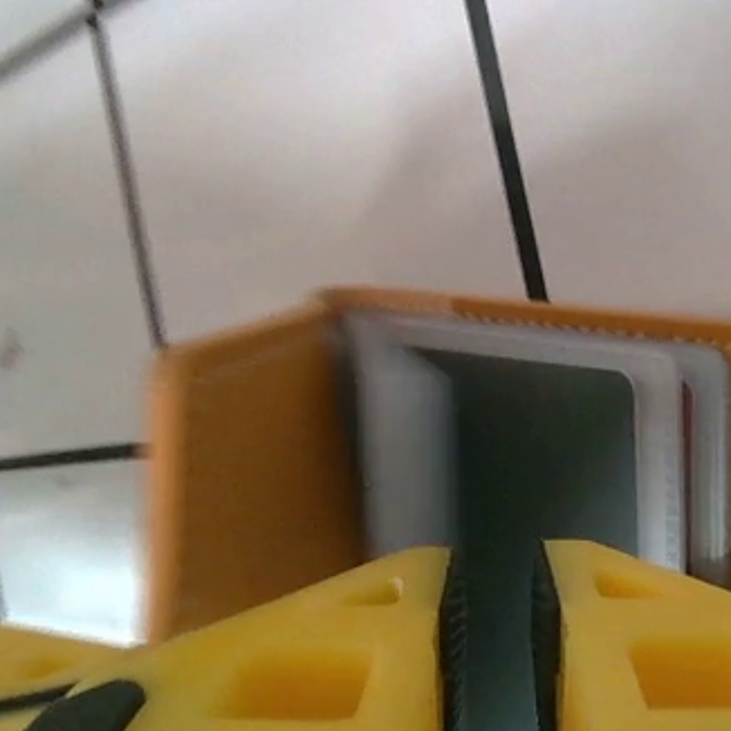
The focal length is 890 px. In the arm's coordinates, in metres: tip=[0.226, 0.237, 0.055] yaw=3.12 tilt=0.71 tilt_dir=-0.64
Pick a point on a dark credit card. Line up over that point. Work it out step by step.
Dark credit card: at (537, 433)
Where the gripper would land: (660, 485)
Gap right in the image ≈ -0.020 m
Gap up in the image ≈ 0.005 m
Image right, in the arm's axes = (cos(yaw), sin(yaw)) = (cos(3.12), sin(3.12)) = (-1.000, 0.022)
Image up, in the arm's axes = (-sin(yaw), cos(yaw)) = (-0.022, -1.000)
Move = gap right * image right + gap up * image up = -0.020 * (-1.000, 0.022) + 0.005 * (-0.022, -1.000) = (0.020, -0.005) m
Goal = tip + move = (0.226, 0.237) + (0.020, -0.005) = (0.246, 0.232) m
Length of the move = sqrt(0.020^2 + (-0.005)^2) = 0.021 m
Already lined up (within 0.02 m)? 0.021 >= 0.02, so no
